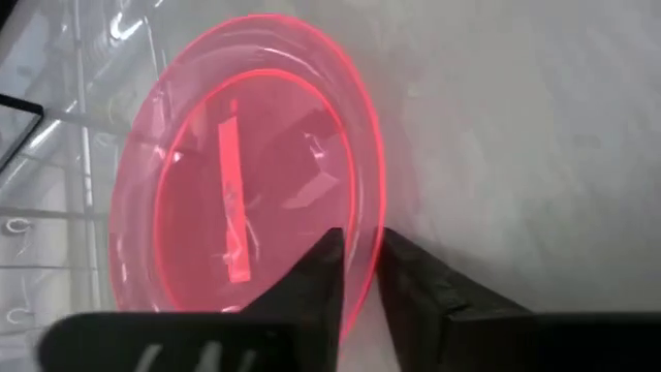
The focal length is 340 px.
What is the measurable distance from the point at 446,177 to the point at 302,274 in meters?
0.054

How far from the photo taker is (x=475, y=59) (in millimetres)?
98

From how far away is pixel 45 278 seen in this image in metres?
0.237

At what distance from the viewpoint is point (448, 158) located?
0.328 feet

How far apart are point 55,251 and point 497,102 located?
0.288m

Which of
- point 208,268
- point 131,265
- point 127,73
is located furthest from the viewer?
point 127,73

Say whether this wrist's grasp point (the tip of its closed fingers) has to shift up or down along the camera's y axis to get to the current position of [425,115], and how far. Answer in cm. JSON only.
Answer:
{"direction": "up", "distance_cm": 4.2}

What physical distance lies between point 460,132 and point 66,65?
30.3cm

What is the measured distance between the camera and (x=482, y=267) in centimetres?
9.1

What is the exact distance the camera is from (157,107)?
7.23 inches

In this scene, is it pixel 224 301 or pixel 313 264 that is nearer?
pixel 313 264

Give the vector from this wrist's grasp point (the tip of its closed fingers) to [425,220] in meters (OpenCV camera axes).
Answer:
(0.018, -0.009, -0.008)

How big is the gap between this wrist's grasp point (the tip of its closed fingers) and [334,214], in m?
0.017

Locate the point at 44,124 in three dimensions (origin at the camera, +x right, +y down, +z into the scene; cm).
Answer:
(-23.5, -5.2, 26.9)

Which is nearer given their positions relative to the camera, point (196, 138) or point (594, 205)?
point (594, 205)

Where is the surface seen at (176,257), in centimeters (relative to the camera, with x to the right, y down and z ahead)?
(-7.7, 3.4, 16.3)

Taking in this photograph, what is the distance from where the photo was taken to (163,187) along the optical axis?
17.5 cm

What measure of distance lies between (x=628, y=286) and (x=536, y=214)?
2.4 cm

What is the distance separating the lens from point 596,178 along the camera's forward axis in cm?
8.1

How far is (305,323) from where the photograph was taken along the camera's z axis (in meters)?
0.041

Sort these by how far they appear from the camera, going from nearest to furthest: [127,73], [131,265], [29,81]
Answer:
[131,265] → [127,73] → [29,81]

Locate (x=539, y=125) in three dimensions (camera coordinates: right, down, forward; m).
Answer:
(0.055, -0.017, 0.088)

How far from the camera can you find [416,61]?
4.24 inches

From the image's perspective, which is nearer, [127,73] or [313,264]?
[313,264]

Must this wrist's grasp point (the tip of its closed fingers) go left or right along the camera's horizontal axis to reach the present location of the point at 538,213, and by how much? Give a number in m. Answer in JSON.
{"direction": "right", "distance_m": 0.043}

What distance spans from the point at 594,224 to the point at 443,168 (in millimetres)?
39

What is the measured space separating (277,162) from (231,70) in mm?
56
